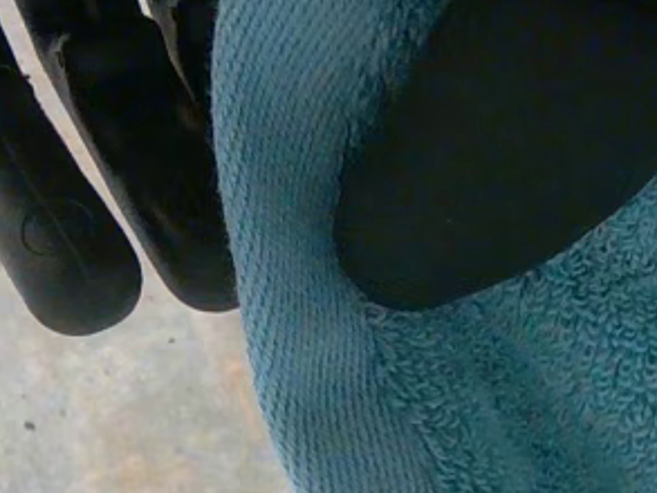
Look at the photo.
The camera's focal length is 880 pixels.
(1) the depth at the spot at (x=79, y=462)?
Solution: Roughly 56.6 cm from the viewpoint.
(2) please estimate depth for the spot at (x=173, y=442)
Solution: The camera is 56.9 cm from the spot at (x=173, y=442).
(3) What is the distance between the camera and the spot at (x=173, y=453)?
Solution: It's 56.7 cm away.
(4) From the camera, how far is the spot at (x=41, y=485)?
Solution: I'd say 56.2 cm.
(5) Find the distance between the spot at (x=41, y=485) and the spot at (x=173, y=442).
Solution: I get 9.1 cm.
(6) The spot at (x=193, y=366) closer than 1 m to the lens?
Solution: Yes
